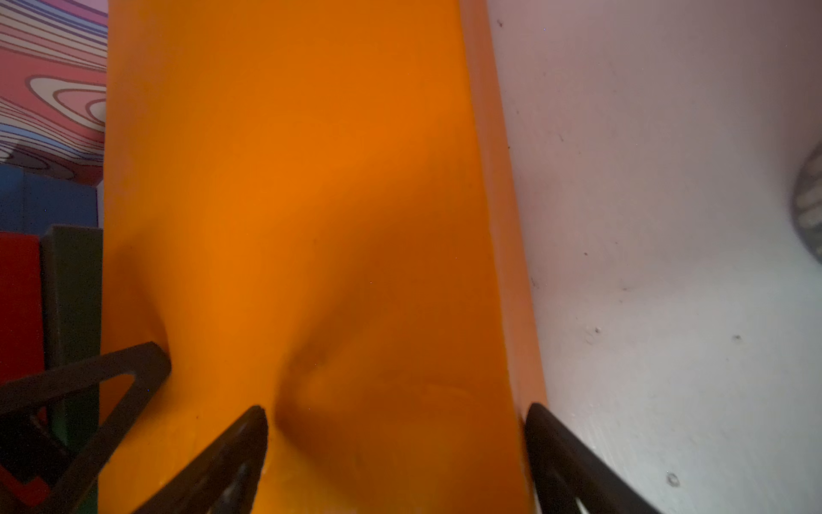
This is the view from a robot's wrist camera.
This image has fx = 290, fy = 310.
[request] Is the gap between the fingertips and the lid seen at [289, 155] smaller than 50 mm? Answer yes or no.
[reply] No
